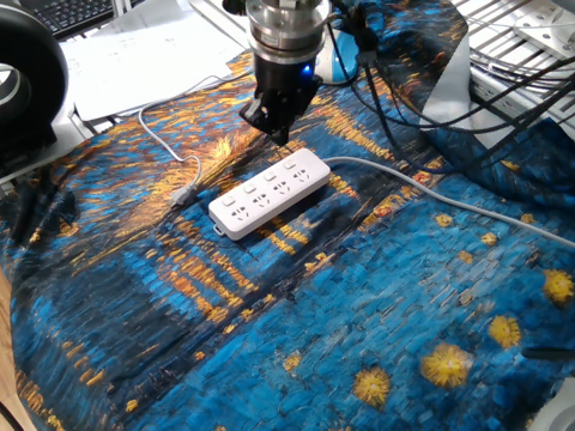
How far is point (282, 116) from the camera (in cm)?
70.3
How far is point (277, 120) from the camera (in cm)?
71.2
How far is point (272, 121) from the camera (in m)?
0.718
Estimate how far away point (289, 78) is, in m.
0.631
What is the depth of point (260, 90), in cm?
66.4
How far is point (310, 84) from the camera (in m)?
0.715
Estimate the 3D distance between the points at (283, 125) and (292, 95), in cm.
4.8
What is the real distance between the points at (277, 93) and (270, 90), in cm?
1.7
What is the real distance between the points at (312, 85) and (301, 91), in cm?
3.1
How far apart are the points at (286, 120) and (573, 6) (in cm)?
39.6
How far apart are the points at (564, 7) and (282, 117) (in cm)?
36.9
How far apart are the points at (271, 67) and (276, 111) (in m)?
0.090
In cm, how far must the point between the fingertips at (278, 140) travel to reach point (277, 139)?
1.7
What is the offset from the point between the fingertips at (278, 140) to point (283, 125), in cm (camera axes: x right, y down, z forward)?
0.7, -1.5, -4.3
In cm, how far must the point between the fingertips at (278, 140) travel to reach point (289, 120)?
4.8
